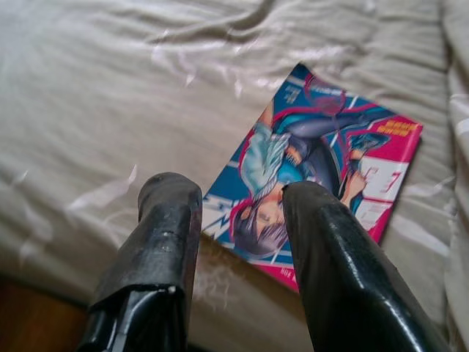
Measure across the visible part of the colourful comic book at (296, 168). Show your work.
Actual size: about 15.0 cm
Edges: (246, 136), (385, 225)
Size in pixels = sqrt((385 - 246)^2 + (225 - 136)^2) = 165 px
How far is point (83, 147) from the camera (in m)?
0.302
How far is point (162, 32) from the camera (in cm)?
37.4
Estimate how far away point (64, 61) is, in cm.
35.2
